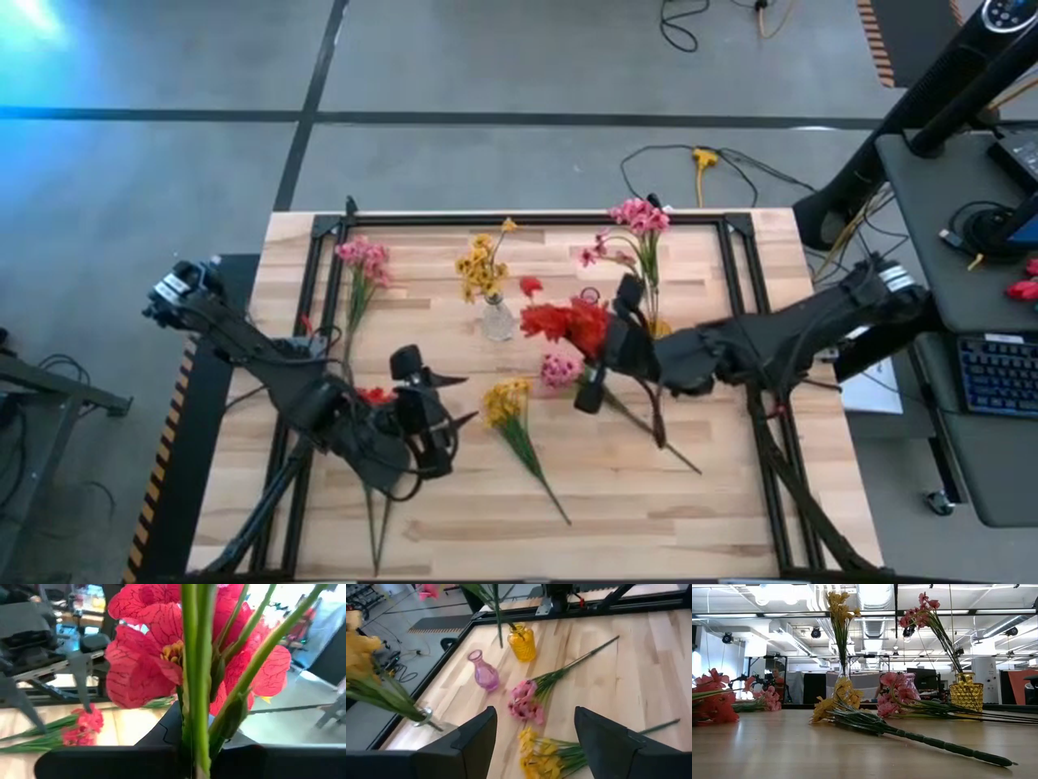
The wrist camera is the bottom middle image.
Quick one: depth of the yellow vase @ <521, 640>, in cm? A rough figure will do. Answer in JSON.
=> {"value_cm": 47}
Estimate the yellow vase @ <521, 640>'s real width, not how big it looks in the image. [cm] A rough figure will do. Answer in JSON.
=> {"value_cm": 7}
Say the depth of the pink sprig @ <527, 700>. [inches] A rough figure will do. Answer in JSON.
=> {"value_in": 14}
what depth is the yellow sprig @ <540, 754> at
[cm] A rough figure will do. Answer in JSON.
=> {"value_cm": 30}
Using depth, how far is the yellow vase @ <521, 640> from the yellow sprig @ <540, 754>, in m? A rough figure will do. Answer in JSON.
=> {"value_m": 0.29}
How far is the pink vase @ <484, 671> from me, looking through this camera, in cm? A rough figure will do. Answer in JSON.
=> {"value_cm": 43}
